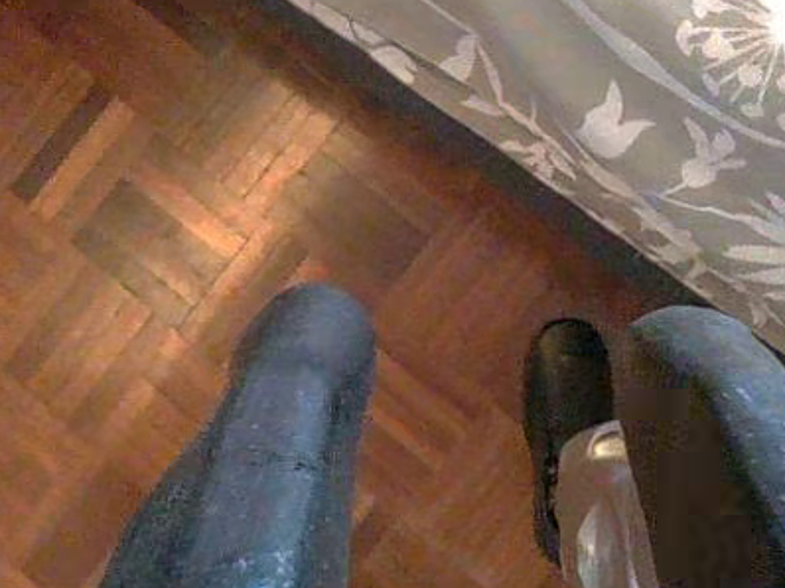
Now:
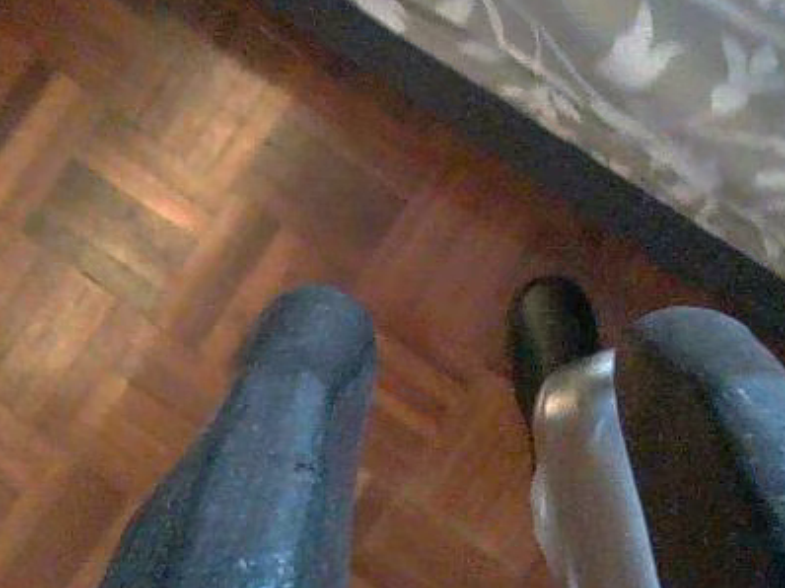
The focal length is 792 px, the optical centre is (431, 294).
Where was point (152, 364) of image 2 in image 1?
[179, 374]
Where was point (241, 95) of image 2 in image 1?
[280, 127]
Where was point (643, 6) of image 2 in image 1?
[612, 84]
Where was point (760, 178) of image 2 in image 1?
[737, 250]
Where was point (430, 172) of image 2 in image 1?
[454, 210]
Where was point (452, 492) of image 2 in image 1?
[454, 523]
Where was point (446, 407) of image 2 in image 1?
[454, 439]
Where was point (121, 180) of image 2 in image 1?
[164, 200]
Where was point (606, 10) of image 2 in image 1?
[580, 84]
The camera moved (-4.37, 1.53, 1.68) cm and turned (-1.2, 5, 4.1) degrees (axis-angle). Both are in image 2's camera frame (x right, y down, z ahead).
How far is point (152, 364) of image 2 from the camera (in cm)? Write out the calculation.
In image 1: (179, 374)
Lens distortion: small
With the camera's turn undone = (179, 374) rotated by (1.2, -5, -4.1) degrees = (107, 380)
Parallax in x = 107 - 152 = -45 px
Pixels from centre = 107 - 431 = -324 px
Depth = (focal length * move right - pixels from centre * move ahead) / parallax = (792 * (-4.37) - (-324) * 1.68) / (-45) = (-3461.04 - (-544.32)) / (-45) = -2916.72 / (-45) = 64.8 cm
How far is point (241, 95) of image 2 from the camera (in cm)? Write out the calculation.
In image 1: (280, 127)
Lens distortion: small
With the camera's turn undone = (280, 127) rotated by (1.2, -5, -4.1) degrees = (194, 120)
Parallax in x = 194 - 241 = -47 px
Pixels from centre = 194 - 431 = -237 px
Depth = (focal length * move right - pixels from centre * move ahead) / parallax = (792 * (-4.37) - (-237) * 1.68) / (-47) = (-3461.04 - (-398.16)) / (-47) = -3062.88 / (-47) = 65.2 cm
